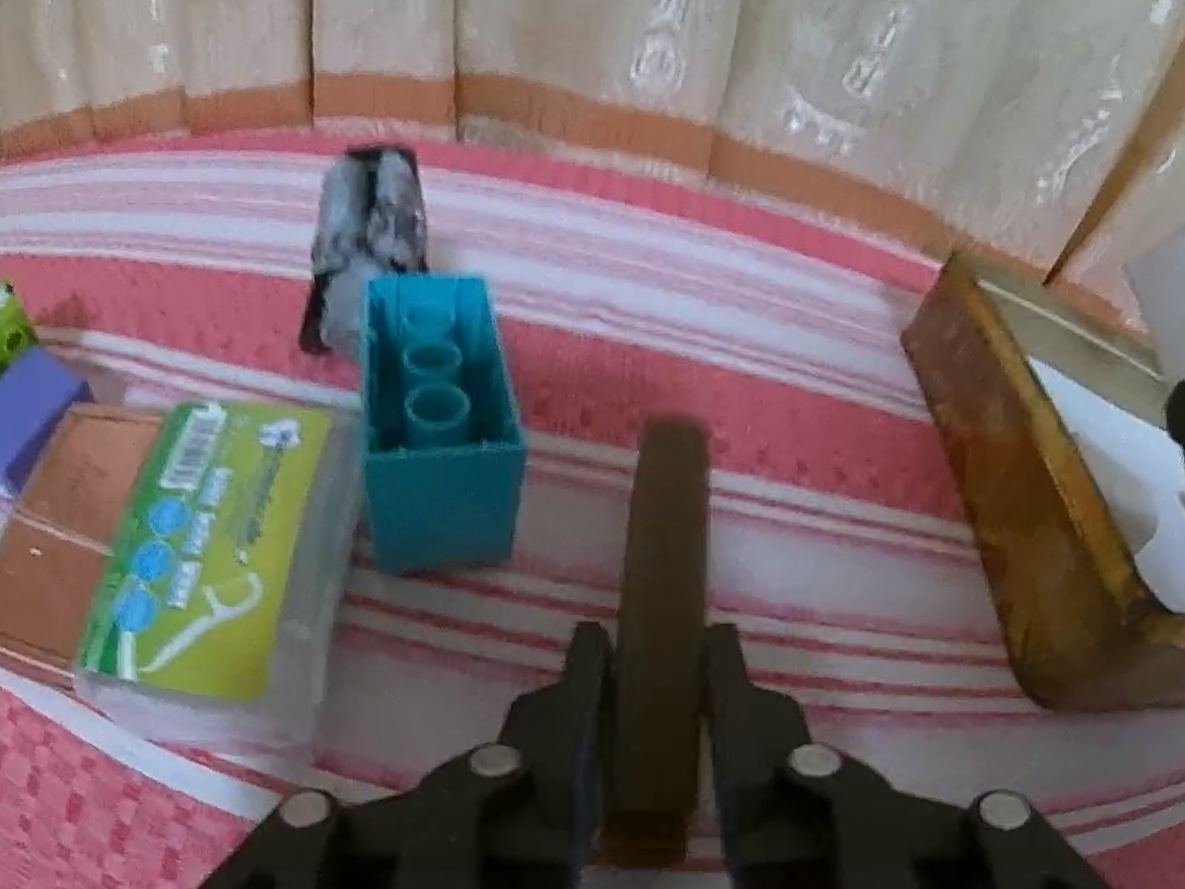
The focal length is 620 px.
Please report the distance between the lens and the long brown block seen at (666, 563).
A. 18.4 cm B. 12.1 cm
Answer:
B.
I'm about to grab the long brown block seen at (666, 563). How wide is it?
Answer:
1.6 cm
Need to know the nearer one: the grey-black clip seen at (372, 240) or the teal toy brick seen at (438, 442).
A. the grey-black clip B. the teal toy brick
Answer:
B.
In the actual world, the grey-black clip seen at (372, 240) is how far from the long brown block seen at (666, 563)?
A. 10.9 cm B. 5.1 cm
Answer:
A.
